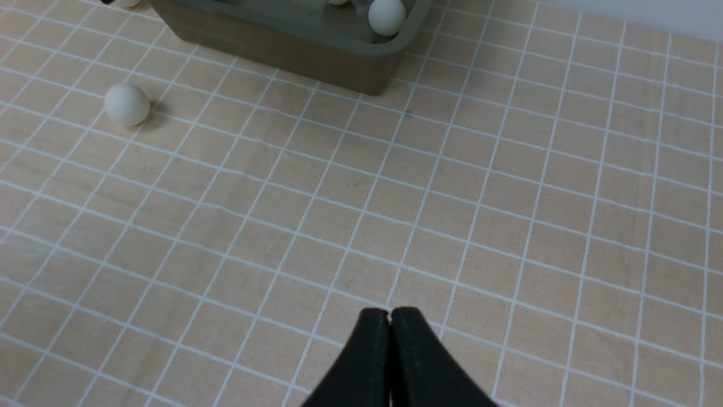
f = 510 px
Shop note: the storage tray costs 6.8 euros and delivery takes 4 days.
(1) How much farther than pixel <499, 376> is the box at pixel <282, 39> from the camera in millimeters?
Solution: 85
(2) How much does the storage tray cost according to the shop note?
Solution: The storage tray costs 6.8 euros.
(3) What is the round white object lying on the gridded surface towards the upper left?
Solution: Ball
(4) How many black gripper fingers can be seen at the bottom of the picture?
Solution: There are two black gripper fingers.
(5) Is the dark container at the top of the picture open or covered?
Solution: The container is open at the top.
